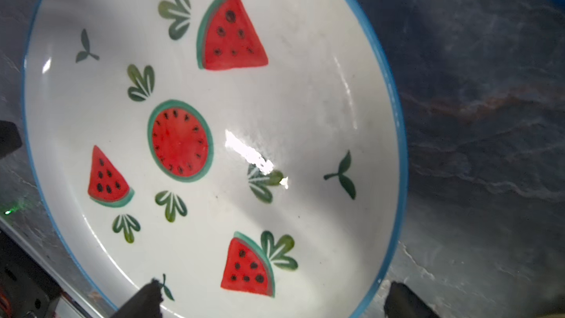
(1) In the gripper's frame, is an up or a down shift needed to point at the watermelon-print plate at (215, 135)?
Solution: Up.
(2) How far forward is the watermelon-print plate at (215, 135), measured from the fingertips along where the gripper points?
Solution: 5.9 centimetres.
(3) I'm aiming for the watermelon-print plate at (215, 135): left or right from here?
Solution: Left.
